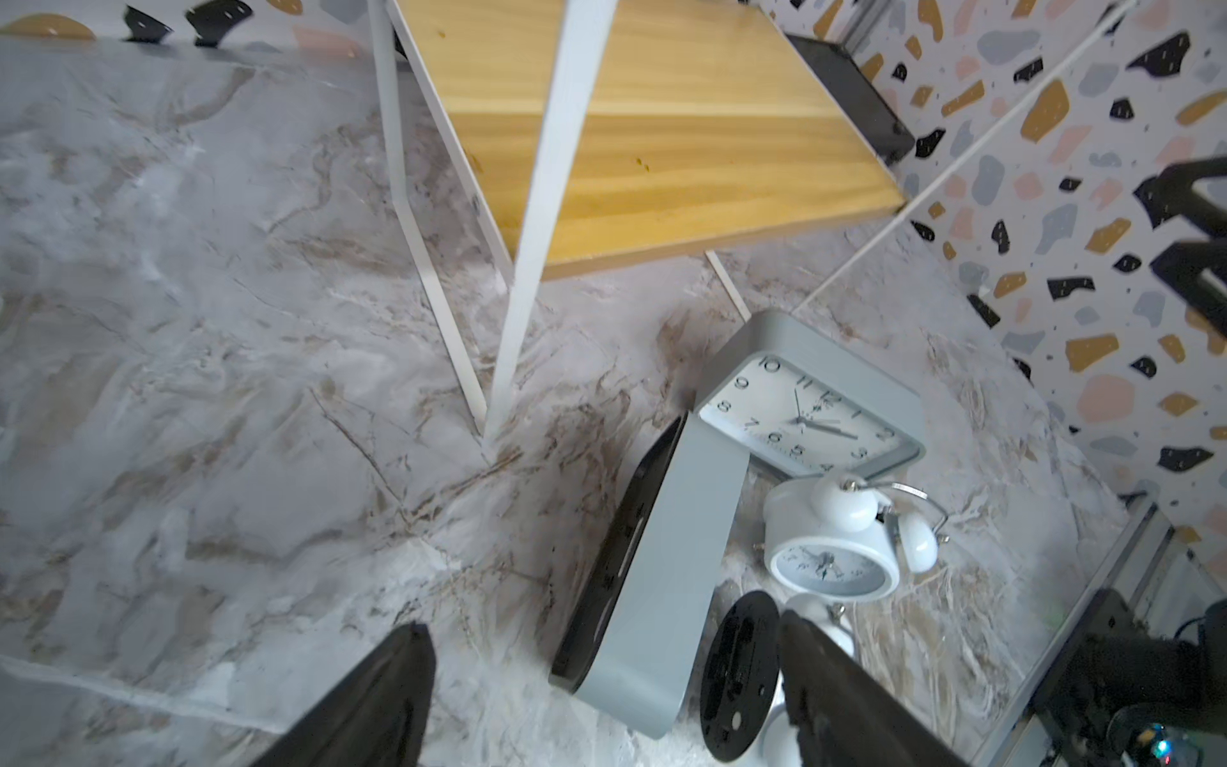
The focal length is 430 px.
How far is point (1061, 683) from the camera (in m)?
0.369
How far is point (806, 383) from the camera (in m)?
0.290
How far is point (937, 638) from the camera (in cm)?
35.6
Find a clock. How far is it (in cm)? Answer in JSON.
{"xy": [815, 411], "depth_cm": 30.9}
